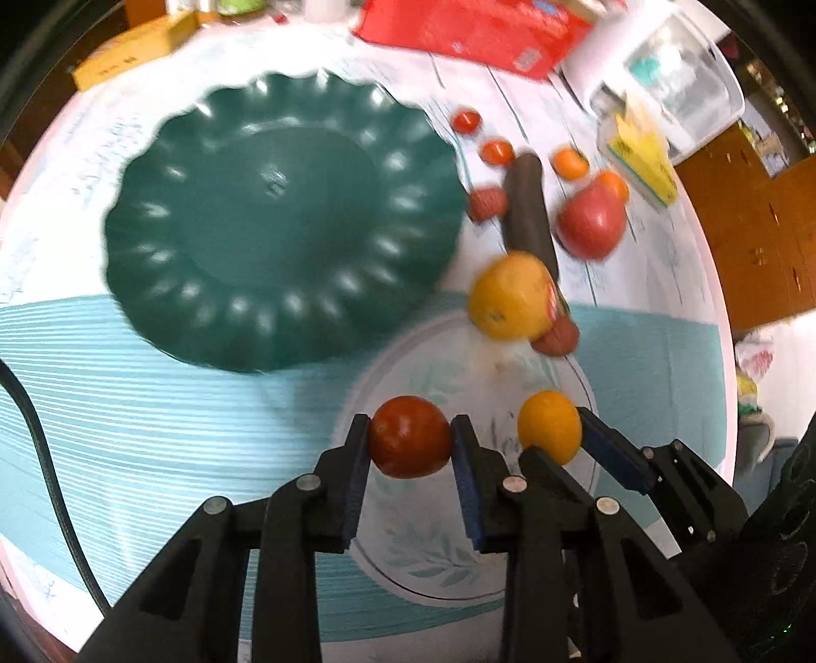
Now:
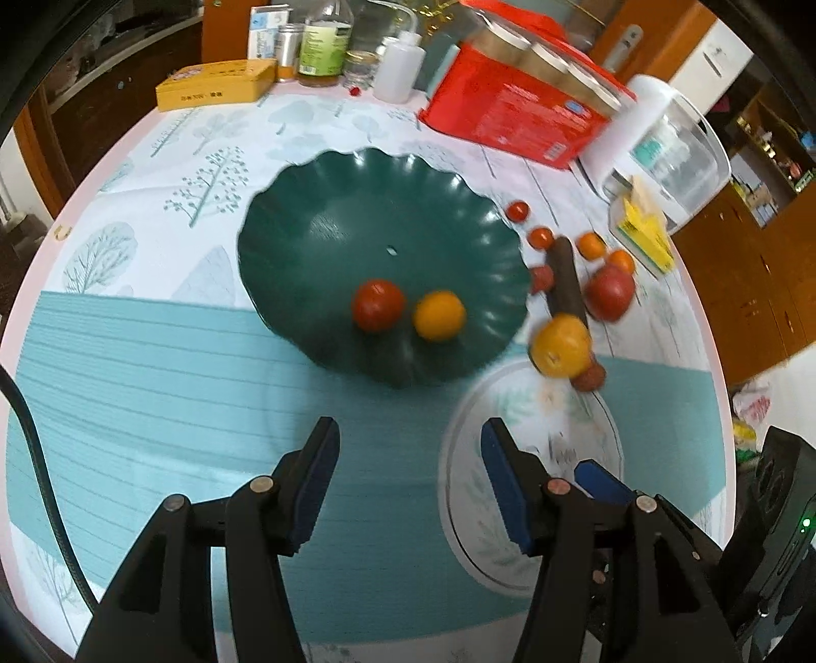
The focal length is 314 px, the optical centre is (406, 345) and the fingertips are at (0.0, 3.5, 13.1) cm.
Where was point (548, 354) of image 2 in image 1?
[488, 311]
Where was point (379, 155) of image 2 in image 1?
[281, 80]
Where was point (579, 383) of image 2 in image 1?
[543, 345]
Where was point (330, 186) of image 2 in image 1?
[218, 127]
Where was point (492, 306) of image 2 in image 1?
[402, 244]
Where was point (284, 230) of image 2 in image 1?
[163, 192]
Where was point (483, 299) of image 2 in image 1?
[392, 235]
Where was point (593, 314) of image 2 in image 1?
[568, 250]
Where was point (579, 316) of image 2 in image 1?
[539, 254]
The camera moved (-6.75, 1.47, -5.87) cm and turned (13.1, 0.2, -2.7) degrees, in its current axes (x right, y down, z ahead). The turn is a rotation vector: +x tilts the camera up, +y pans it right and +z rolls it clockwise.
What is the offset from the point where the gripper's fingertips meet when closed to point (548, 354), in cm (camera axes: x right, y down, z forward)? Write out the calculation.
In image 1: (488, 311)
Lens distortion: too large to triangulate
Depth by eye ≈ 22.9 cm
Right of the camera ≈ 11.2 cm
Down from the camera ≈ 0.7 cm
From the fingertips = (right, down, depth) - fingertips = (11.2, 0.7, 22.9) - (0.0, 3.5, 13.1) = (11.2, -2.8, 9.8) cm
If I closed now, would that point be between the fingertips? no
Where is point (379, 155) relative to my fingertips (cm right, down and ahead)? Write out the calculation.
In image 1: (281, 80)
Lens distortion: too large to triangulate
Depth by eye ≈ 27.1 cm
Right of the camera ≈ -2.6 cm
Down from the camera ≈ -19.0 cm
From the fingertips = (right, down, depth) - fingertips = (-2.6, -19.0, 27.1) - (0.0, 3.5, 13.1) = (-2.6, -22.5, 14.0) cm
If I closed now, would that point be between the fingertips? no
